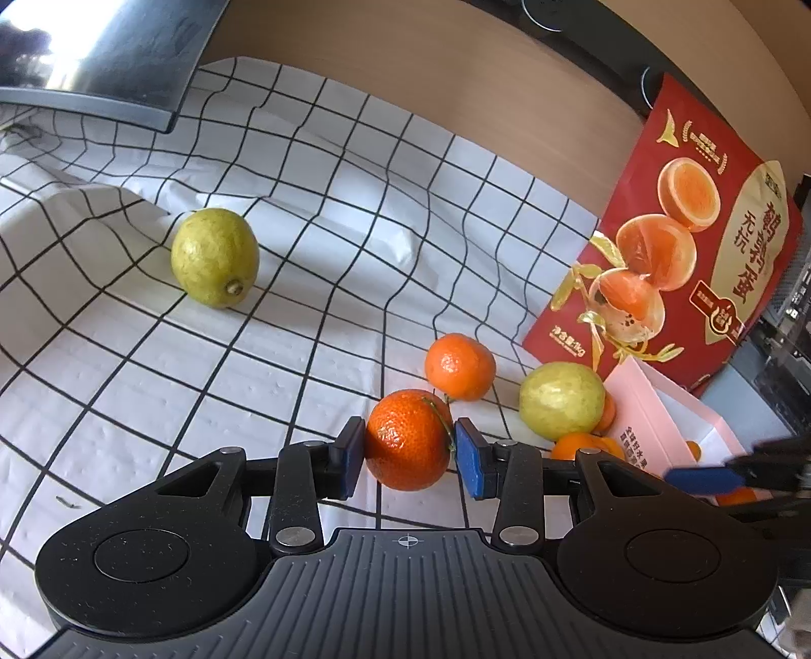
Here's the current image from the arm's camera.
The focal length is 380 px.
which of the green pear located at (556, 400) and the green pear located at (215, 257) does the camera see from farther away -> Of the green pear located at (556, 400) and the green pear located at (215, 257), the camera is farther from the green pear located at (556, 400).
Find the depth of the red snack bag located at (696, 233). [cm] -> Along the camera's viewing axis, the red snack bag located at (696, 233) is 28.1 cm out.
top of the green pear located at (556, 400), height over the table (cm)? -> Measured up from the table, the highest point of the green pear located at (556, 400) is at 5.7 cm.
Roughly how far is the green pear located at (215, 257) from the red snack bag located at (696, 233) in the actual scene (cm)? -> The segment joining the green pear located at (215, 257) and the red snack bag located at (696, 233) has a length of 40.5 cm.
